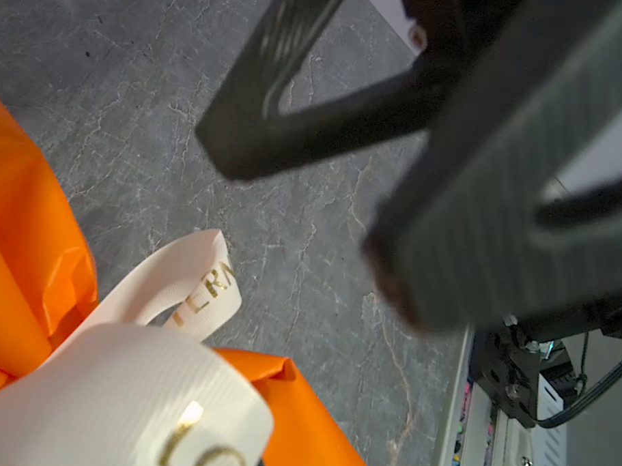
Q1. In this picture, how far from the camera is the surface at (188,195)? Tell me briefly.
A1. I'd estimate 28.2 cm.

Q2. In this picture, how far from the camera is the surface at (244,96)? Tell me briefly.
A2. I'd estimate 8.3 cm.

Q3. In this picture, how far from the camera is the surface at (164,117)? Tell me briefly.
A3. I'd estimate 29.4 cm.

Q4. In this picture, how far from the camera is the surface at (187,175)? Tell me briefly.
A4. I'd estimate 28.8 cm.

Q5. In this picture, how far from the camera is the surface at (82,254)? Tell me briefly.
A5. I'd estimate 15.7 cm.

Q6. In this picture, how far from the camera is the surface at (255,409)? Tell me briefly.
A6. I'd estimate 7.6 cm.

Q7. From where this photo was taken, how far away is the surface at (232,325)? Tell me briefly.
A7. Close to 26.7 cm.

